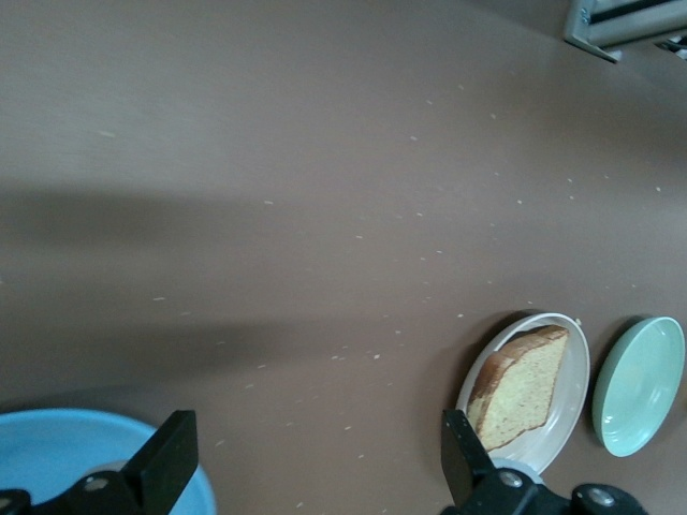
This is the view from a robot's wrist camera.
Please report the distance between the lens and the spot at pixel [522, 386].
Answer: It's 0.401 metres away.
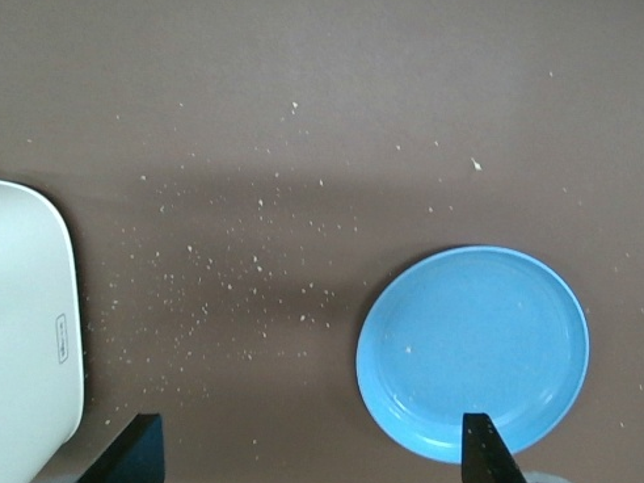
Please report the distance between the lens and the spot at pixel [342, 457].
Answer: It's 0.473 metres away.
